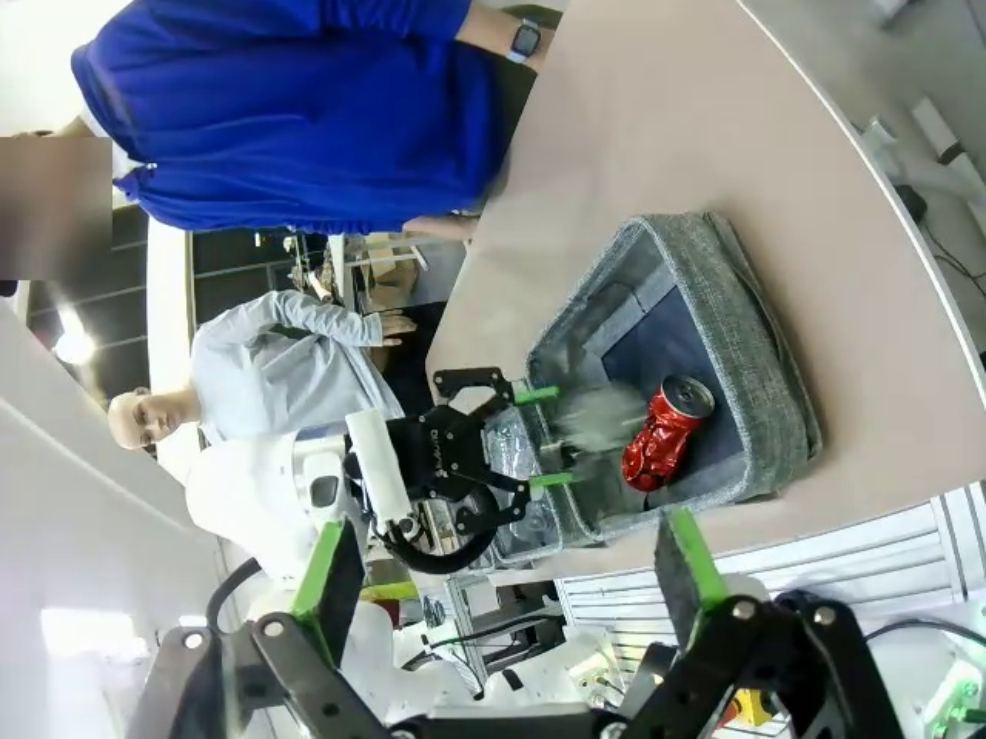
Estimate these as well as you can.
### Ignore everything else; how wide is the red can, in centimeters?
4.5 cm

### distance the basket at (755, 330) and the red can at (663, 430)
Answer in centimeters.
14.4 cm

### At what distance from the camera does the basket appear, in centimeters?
36.5 cm

